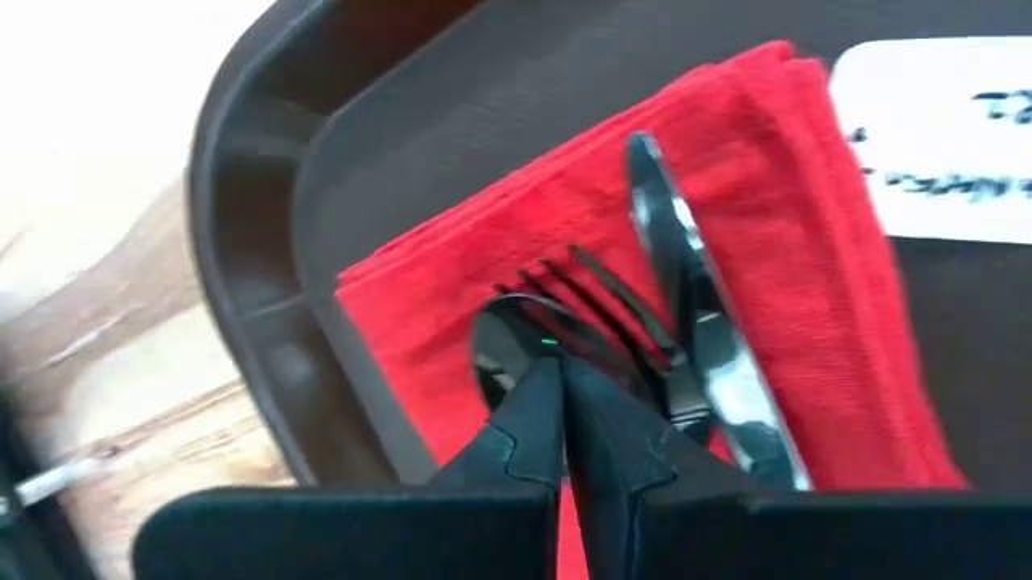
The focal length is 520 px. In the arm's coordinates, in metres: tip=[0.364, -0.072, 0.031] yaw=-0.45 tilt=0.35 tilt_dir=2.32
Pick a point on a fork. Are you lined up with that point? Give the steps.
Fork: pixel (687, 392)
Going straight down, the gripper lands at: (583, 361)
Error right in the picture ~ 0.024 m
Error up in the picture ~ -0.005 m
Picture right, in the arm's axes = (cos(yaw), sin(yaw)) = (cos(-0.45), sin(-0.45)) = (0.900, -0.435)
Picture up, in the arm's axes = (-sin(yaw), cos(yaw)) = (0.435, 0.900)
Move = error right * picture right + error up * picture up = 0.024 * (0.900, -0.435) + (-0.005) * (0.435, 0.900) = (0.019, -0.015) m
New position = tip + move = (0.364, -0.072) + (0.019, -0.015) = (0.383, -0.087) m
Distance to move = sqrt(0.019**2 + (-0.015)**2) = 0.024 m
Lined up (within 0.02 m)? 0.024 >= 0.02, so no
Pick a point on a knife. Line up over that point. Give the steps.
Knife: pixel (695, 329)
Going straight down, the gripper lands at: (583, 361)
Error right in the picture ~ 0.024 m
Error up in the picture ~ 0.010 m
Picture right, in the arm's axes = (cos(yaw), sin(yaw)) = (cos(-0.45), sin(-0.45)) = (0.900, -0.435)
Picture up, in the arm's axes = (-sin(yaw), cos(yaw)) = (0.435, 0.900)
Move = error right * picture right + error up * picture up = 0.024 * (0.900, -0.435) + 0.010 * (0.435, 0.900) = (0.026, -0.001) m
New position = tip + move = (0.364, -0.072) + (0.026, -0.001) = (0.390, -0.073) m
Distance to move = sqrt(0.026**2 + (-0.001)**2) = 0.026 m
Already lined up (within 0.02 m)? 0.026 >= 0.02, so no
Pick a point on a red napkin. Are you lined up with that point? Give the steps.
Red napkin: pixel (776, 274)
Going straight down, the gripper lands at: (583, 361)
Error right in the picture ~ 0.039 m
Error up in the picture ~ 0.023 m
Picture right, in the arm's axes = (cos(yaw), sin(yaw)) = (cos(-0.45), sin(-0.45)) = (0.900, -0.435)
Picture up, in the arm's axes = (-sin(yaw), cos(yaw)) = (0.435, 0.900)
Move = error right * picture right + error up * picture up = 0.039 * (0.900, -0.435) + 0.023 * (0.435, 0.900) = (0.045, 0.004) m
New position = tip + move = (0.364, -0.072) + (0.045, 0.004) = (0.409, -0.068) m
Distance to move = sqrt(0.045**2 + 0.004**2) = 0.045 m
Lined up (within 0.02 m)? 0.045 >= 0.02, so no
